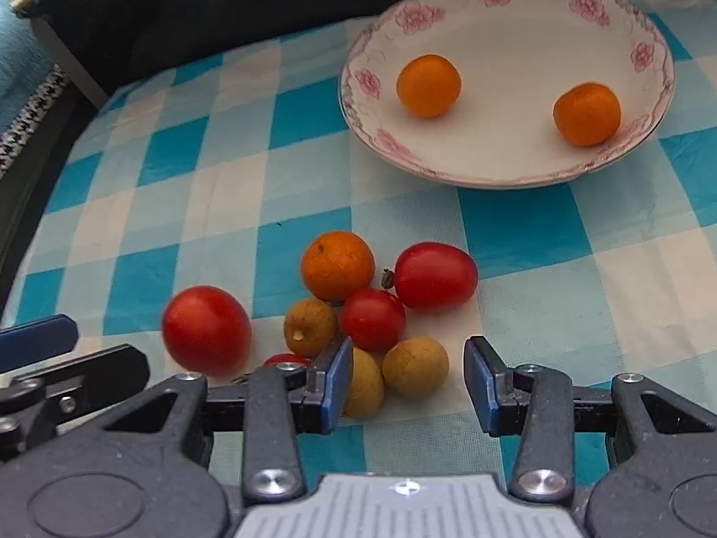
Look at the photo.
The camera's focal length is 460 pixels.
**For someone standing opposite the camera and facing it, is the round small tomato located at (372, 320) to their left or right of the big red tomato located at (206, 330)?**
left

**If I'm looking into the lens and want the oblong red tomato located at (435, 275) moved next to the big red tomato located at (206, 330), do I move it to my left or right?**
right

